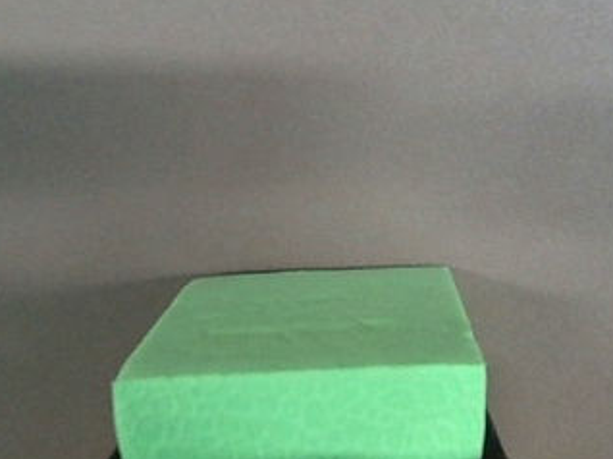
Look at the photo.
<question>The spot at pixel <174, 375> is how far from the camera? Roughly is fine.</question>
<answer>12 cm.</answer>
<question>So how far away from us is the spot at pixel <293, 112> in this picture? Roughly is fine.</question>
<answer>17 cm.</answer>
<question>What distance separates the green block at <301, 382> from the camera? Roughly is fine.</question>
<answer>12 cm.</answer>
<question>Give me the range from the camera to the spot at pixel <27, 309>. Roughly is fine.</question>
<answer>19 cm.</answer>
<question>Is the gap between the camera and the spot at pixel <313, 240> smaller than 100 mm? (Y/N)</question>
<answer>N.</answer>
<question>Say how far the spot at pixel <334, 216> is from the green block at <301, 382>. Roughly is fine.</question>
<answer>6 cm.</answer>
